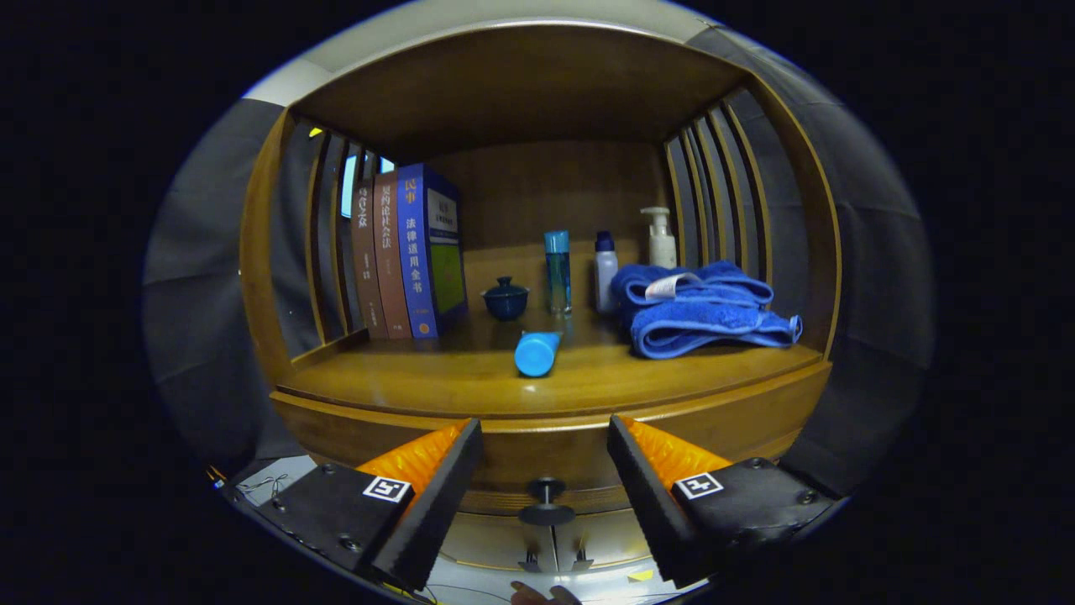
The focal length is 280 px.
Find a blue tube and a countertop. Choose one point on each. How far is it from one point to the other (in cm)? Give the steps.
Blue tube: at (537, 354), depth ≈ 21.4 cm
Countertop: at (470, 382), depth ≈ 21.0 cm
Difference across the image ≈ 6.1 cm
Depth difference = 21.4 − 21.0 = 0.4 cm
Straight-line distance = √(difference across the image² + depth difference²) = √(6.1² + 0.4²) = 6.1 cm
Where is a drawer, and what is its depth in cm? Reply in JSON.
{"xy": [546, 466], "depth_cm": 14.7}
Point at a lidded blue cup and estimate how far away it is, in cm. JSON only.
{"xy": [506, 299], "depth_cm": 38.5}
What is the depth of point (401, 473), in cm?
7.9
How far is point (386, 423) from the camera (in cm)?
14.5
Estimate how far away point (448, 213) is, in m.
0.395
